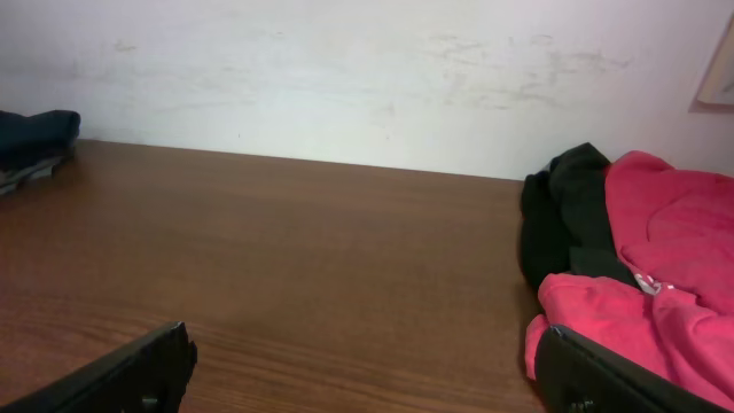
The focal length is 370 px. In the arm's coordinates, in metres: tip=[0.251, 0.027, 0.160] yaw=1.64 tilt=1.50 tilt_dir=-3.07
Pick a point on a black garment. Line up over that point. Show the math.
Black garment: at (568, 218)
Where the gripper would land: below the picture
Offset right in the picture: about 0.247 m
Offset up in the picture: about 0.322 m
Picture right, in the arm's axes = (cos(yaw), sin(yaw)) = (cos(1.64), sin(1.64)) = (-0.069, 0.998)
Picture up, in the arm's axes = (-sin(yaw), cos(yaw)) = (-0.998, -0.069)
Move = offset right * picture right + offset up * picture up = 0.247 * (-0.069, 0.998) + 0.322 * (-0.998, -0.069) = (-0.338, 0.224) m
Target = tip + move = (0.251, 0.027) + (-0.338, 0.224) = (-0.087, 0.251) m
Distance to move = sqrt((-0.338)^2 + 0.224^2) = 0.405 m
Lined up to begin with (within 0.02 m)? 0.405 >= 0.02, so no
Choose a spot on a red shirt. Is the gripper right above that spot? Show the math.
Red shirt: at (677, 287)
Where the gripper would land: below the picture
Offset right in the picture: about 0.271 m
Offset up in the picture: about 0.182 m
Picture right, in the arm's axes = (cos(yaw), sin(yaw)) = (cos(1.64), sin(1.64)) = (-0.069, 0.998)
Picture up, in the arm's axes = (-sin(yaw), cos(yaw)) = (-0.998, -0.069)
Move = offset right * picture right + offset up * picture up = 0.271 * (-0.069, 0.998) + 0.182 * (-0.998, -0.069) = (-0.200, 0.258) m
Target = tip + move = (0.251, 0.027) + (-0.200, 0.258) = (0.051, 0.285) m
Distance to move = sqrt((-0.200)^2 + 0.258^2) = 0.326 m
Lined up (within 0.02 m)? 0.326 >= 0.02, so no
